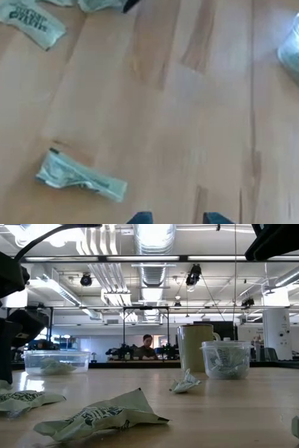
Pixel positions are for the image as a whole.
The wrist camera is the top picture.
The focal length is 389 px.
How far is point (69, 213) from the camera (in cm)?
26.1
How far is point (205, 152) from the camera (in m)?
0.343
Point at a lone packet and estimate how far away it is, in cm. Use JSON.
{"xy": [80, 178], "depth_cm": 26.9}
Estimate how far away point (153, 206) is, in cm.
29.3
